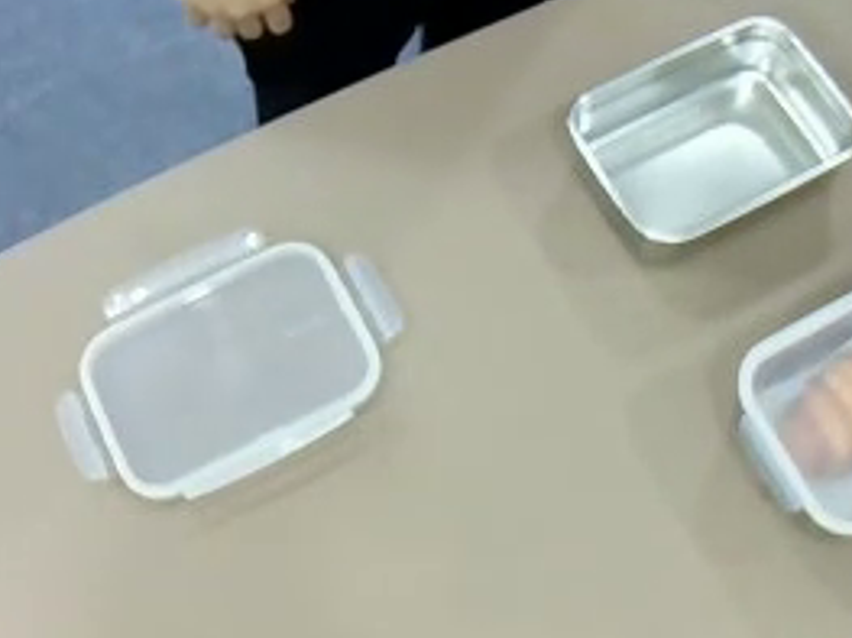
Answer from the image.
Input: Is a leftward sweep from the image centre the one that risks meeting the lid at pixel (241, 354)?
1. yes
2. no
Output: 1. yes
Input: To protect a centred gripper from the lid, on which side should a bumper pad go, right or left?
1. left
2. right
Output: 1. left
